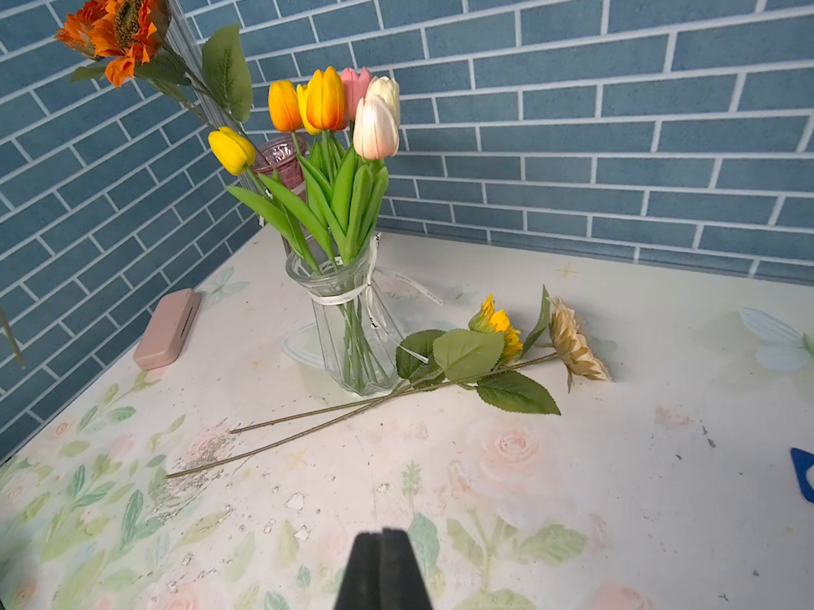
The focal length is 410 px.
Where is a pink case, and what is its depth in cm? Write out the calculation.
Position in the image: (172, 319)
Opposite edges: (148, 369), (188, 289)
Size in pixels = √((188 - 148)² + (369 - 289)²) = 89 px
True size ≈ 15.5 cm
Distance = focal length · true size / size in pixels = 410 · 15.5 / 89 = 71.4 cm
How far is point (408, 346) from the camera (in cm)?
51.0
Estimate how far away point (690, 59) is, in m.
0.419
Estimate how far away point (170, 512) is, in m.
0.491
